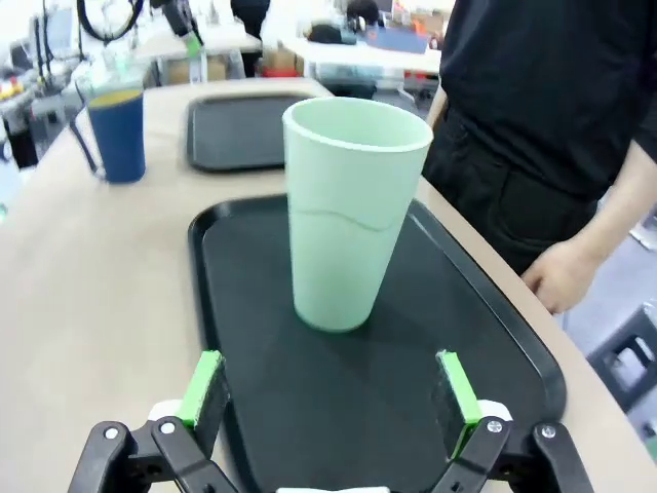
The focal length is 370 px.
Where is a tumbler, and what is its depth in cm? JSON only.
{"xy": [353, 211], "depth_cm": 21.3}
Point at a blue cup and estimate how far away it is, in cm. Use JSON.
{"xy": [117, 133], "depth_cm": 38.3}
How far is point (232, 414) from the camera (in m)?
0.23
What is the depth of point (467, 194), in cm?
50.7
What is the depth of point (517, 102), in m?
0.39
